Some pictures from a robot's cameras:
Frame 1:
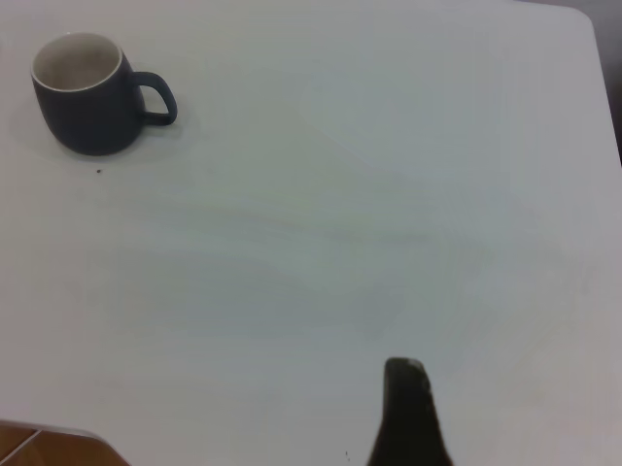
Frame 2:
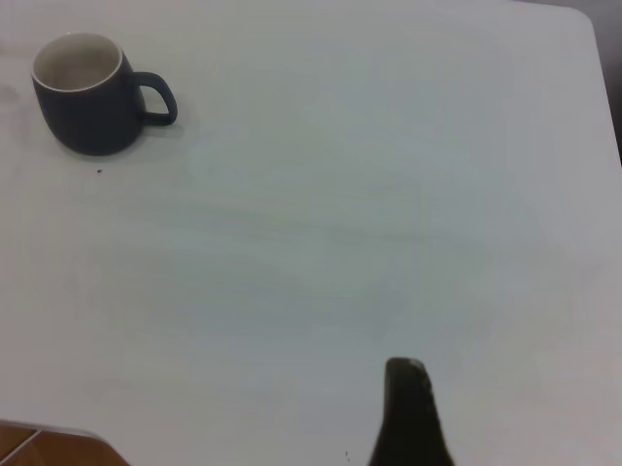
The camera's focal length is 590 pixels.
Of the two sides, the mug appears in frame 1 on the left.
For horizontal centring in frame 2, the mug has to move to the right.
